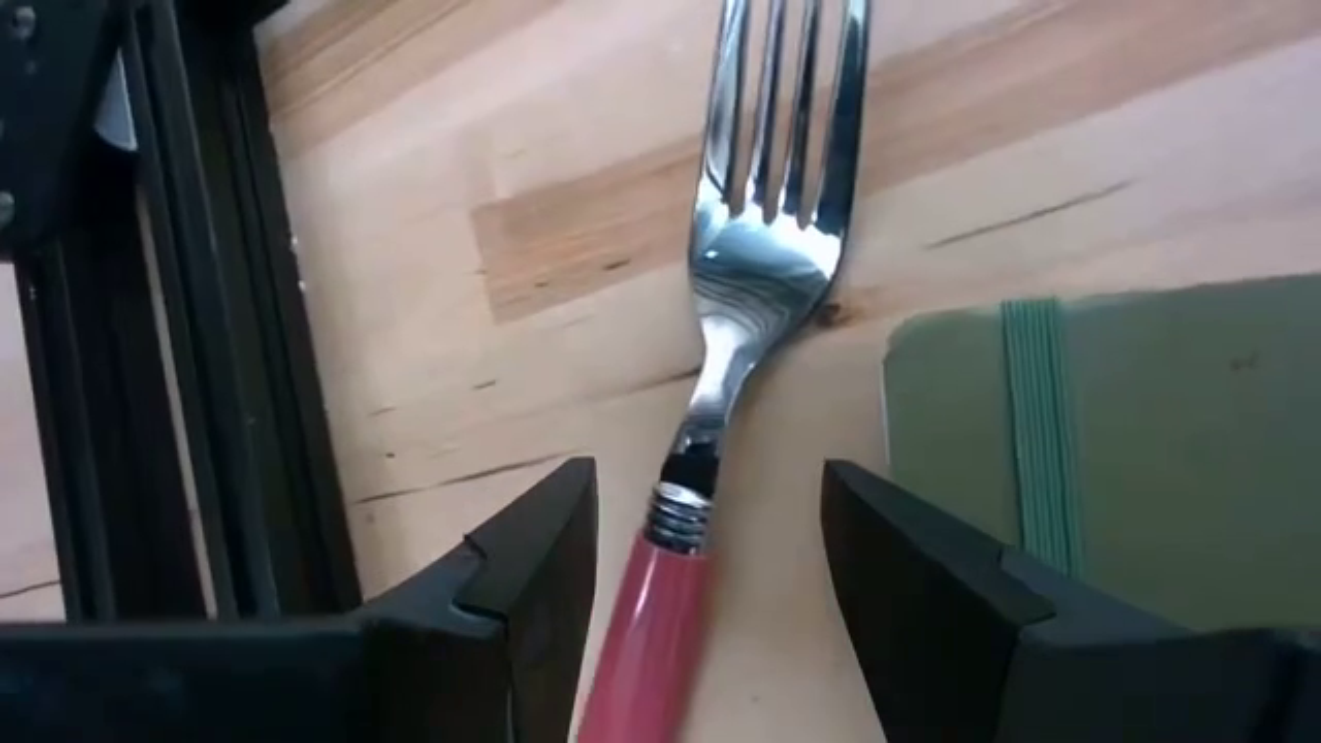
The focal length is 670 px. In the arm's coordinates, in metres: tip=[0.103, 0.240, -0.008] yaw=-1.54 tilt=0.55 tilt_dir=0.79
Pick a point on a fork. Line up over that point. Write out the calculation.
Fork: pixel (768, 236)
Going straight down, the gripper lands at: (734, 490)
Offset right in the picture ≈ 0.006 m
Offset up in the picture ≈ 0.043 m
Picture right, in the arm's axes = (cos(yaw), sin(yaw)) = (cos(-1.54), sin(-1.54)) = (0.031, -1.000)
Picture up, in the arm's axes = (-sin(yaw), cos(yaw)) = (1.000, 0.031)
Move = offset right * picture right + offset up * picture up = 0.006 * (0.031, -1.000) + 0.043 * (1.000, 0.031) = (0.043, -0.005) m
Goal = tip + move = (0.103, 0.240) + (0.043, -0.005) = (0.146, 0.235) m
Distance to move = sqrt(0.043^2 + (-0.005)^2) = 0.043 m
Lined up before moving (within 0.02 m)? 0.043 >= 0.02, so no
